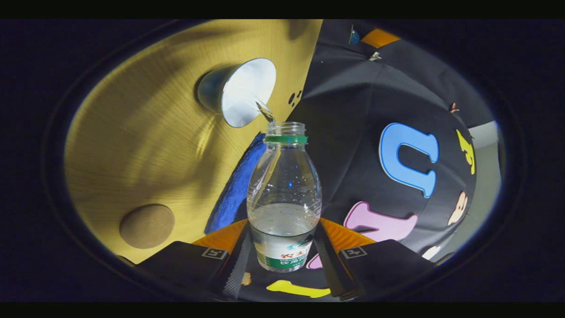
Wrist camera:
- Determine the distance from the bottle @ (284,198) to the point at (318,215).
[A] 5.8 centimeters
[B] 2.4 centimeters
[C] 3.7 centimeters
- C
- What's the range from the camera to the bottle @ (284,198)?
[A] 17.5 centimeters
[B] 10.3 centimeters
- B
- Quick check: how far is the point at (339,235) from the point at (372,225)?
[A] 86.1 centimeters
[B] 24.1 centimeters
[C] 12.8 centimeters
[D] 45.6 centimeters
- D
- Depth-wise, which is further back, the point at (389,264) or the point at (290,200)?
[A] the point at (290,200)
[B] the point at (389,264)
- A
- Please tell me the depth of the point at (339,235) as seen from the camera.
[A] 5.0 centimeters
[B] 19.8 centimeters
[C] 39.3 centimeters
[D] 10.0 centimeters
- D
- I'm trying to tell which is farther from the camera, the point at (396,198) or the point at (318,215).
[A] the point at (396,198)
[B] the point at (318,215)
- A
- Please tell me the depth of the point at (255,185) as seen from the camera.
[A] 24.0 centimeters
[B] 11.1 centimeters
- B
